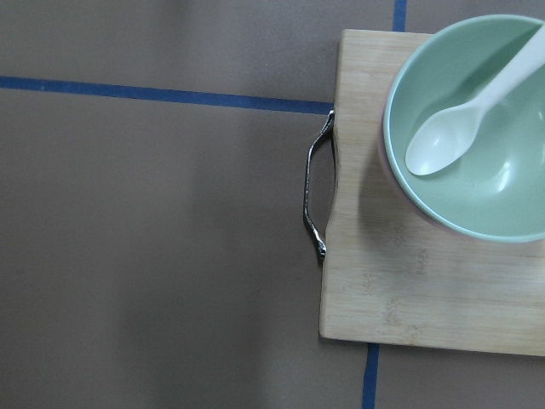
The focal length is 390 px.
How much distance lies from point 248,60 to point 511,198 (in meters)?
0.221

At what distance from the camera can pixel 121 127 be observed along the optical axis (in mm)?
321

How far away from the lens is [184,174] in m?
0.317

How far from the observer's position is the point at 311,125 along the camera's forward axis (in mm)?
317

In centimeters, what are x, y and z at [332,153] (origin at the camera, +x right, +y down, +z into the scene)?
(4.7, -3.9, 31.5)

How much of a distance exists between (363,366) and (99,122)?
0.940 ft

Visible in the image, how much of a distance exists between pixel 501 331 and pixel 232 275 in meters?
0.206

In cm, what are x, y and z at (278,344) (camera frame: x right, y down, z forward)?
(0.4, 11.0, 30.7)

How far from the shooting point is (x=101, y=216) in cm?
31.7

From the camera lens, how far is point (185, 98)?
32.1 cm

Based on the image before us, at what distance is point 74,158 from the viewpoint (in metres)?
0.321

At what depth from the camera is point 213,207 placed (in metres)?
0.315

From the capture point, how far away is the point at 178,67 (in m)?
0.323

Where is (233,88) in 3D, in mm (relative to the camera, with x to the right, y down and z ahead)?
(-32, -94, 321)

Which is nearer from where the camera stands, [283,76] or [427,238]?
[427,238]

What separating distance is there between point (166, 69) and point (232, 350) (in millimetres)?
232

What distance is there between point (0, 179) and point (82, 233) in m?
0.083

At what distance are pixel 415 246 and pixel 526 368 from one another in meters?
0.128

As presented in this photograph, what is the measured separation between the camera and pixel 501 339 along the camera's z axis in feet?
0.954

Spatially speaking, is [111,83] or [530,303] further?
[111,83]

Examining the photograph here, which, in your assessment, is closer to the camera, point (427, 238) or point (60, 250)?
point (427, 238)
